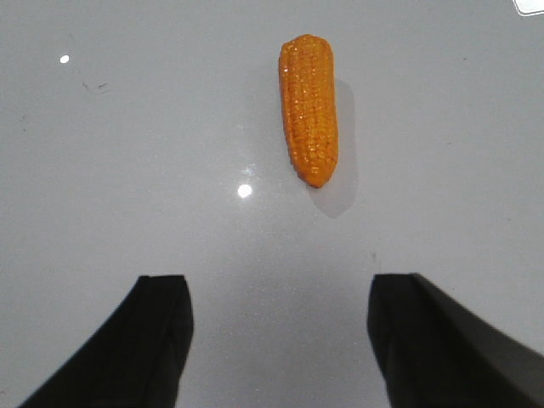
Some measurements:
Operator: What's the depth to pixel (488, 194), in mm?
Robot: 294 millimetres
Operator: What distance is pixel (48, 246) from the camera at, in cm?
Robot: 35.8 centimetres
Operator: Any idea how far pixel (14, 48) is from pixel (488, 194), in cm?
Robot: 54.0 centimetres
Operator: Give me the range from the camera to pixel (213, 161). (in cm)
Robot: 36.2 centimetres
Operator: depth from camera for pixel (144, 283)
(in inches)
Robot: 4.2 inches
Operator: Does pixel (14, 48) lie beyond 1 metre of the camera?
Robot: no
